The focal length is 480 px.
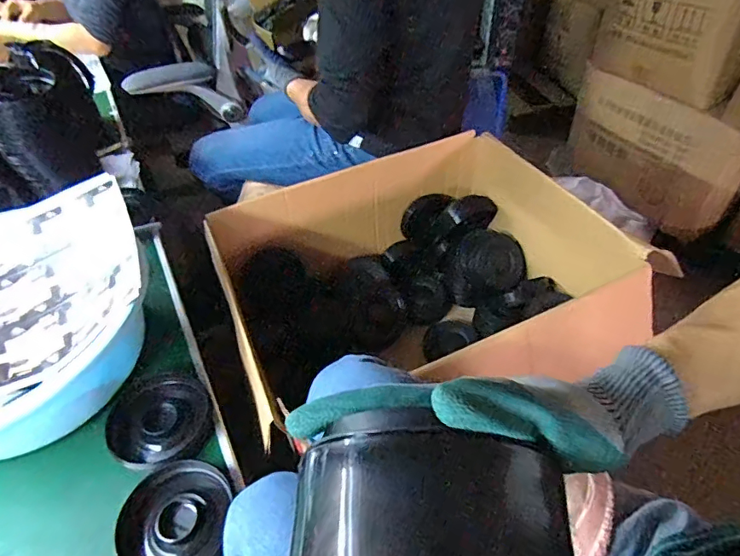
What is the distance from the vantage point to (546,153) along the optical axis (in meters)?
2.191

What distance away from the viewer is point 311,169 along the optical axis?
1076 mm

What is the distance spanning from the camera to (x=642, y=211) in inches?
70.17

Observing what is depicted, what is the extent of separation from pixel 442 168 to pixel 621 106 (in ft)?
3.370

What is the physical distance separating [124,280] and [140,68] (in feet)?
3.661

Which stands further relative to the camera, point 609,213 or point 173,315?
point 609,213

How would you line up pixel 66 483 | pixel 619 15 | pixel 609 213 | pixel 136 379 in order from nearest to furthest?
pixel 66 483, pixel 136 379, pixel 619 15, pixel 609 213

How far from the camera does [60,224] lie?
0.695 m

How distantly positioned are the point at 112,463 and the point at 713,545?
0.618m

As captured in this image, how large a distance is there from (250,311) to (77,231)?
0.401m

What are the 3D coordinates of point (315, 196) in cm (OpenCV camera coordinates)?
(-11.2, -16.6, 98.4)

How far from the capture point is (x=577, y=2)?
6.899 ft

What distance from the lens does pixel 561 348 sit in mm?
697

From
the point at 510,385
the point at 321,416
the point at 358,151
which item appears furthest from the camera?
the point at 358,151

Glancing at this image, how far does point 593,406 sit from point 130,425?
1.835 feet

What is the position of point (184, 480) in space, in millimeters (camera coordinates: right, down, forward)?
(-211, 230, 548)

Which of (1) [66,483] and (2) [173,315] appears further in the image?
(2) [173,315]

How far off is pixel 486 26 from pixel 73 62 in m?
1.150

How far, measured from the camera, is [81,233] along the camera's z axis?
2.250ft

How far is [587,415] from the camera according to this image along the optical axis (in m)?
0.225

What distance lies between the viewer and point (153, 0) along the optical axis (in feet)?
4.748

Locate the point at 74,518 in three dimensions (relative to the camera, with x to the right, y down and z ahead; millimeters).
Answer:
(-334, 271, 544)

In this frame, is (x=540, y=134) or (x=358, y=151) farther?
(x=540, y=134)
